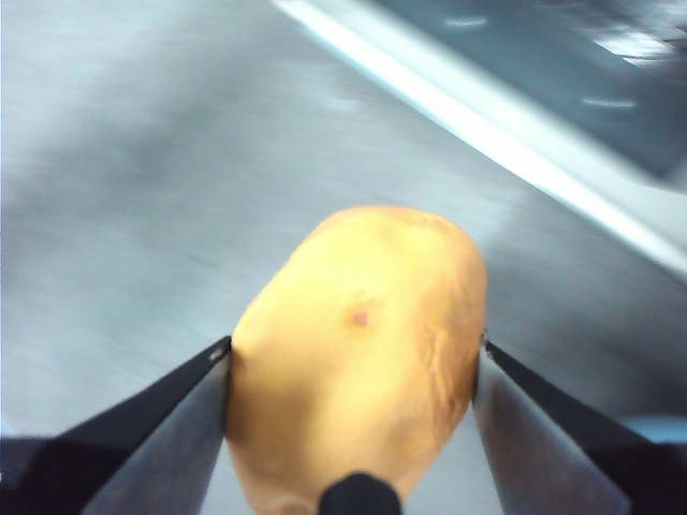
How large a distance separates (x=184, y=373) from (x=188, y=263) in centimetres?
21.6

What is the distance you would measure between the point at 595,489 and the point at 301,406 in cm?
5.5

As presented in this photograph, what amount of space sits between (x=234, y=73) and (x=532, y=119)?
0.21 meters

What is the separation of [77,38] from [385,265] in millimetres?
382

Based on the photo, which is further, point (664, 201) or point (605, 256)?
point (605, 256)

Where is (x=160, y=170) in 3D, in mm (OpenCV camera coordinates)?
(-130, -58, 330)

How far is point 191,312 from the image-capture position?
11.77 inches

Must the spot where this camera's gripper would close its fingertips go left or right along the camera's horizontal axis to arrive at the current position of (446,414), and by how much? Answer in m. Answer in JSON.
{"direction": "right", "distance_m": 0.021}

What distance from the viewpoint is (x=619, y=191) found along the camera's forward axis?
9.00 inches

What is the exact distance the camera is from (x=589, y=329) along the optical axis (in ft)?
0.87

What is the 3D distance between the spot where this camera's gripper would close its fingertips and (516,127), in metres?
0.17

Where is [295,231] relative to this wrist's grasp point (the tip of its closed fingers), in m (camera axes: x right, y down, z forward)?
(-0.036, -0.042, 0.171)

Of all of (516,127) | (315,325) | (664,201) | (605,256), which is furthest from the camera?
(605,256)

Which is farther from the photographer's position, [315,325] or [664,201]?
[664,201]

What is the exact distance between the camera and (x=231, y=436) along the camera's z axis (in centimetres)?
11.2

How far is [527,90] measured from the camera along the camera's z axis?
0.22 meters

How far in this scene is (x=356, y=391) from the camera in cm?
9.9

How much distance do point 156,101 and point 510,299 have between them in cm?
27.6

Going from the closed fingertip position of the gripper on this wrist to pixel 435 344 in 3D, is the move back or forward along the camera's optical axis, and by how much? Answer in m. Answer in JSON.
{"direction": "back", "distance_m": 0.027}

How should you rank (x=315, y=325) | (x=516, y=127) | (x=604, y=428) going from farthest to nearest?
1. (x=516, y=127)
2. (x=315, y=325)
3. (x=604, y=428)

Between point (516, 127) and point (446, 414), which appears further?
point (516, 127)

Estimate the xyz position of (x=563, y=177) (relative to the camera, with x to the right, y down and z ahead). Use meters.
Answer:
(0.108, -0.040, 0.250)

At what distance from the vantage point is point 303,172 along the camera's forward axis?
315mm

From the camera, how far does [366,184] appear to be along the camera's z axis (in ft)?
1.01

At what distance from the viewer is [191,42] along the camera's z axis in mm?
357

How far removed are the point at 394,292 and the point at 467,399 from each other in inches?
1.29

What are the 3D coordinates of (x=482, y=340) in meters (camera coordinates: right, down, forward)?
(0.034, 0.022, 0.127)
